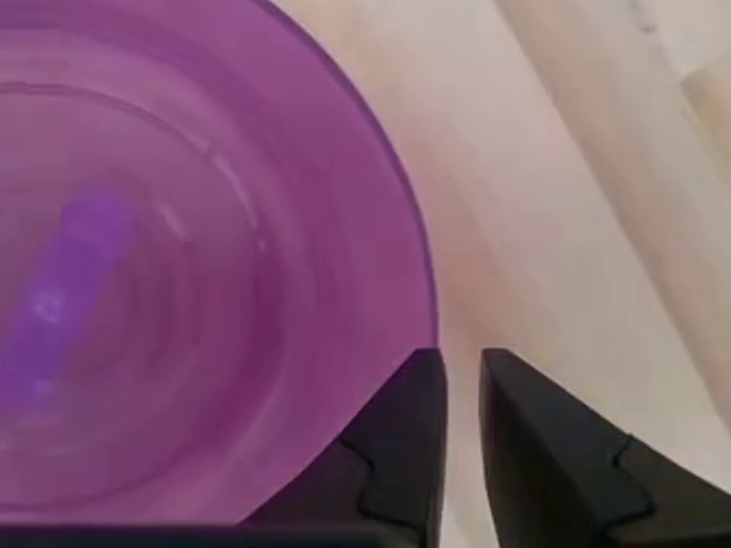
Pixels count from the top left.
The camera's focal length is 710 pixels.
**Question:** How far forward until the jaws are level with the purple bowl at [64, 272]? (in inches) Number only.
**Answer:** 1.5

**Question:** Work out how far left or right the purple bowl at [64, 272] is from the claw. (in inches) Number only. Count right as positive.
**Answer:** -3.2

